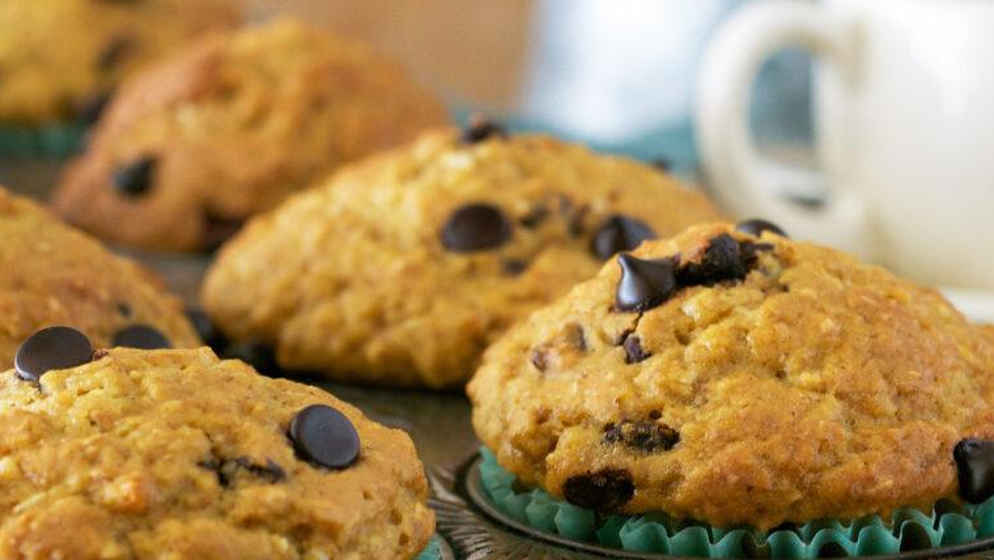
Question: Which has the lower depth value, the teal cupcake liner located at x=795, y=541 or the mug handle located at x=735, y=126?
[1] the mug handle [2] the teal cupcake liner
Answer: [2] the teal cupcake liner

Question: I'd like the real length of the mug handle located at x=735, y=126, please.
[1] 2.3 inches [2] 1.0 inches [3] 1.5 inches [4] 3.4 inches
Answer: [3] 1.5 inches

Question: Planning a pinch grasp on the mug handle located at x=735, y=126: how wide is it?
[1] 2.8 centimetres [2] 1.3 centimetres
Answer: [1] 2.8 centimetres

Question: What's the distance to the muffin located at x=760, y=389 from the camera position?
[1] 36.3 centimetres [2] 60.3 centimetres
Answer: [1] 36.3 centimetres

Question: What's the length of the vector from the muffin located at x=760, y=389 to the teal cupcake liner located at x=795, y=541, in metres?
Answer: 0.020 metres.

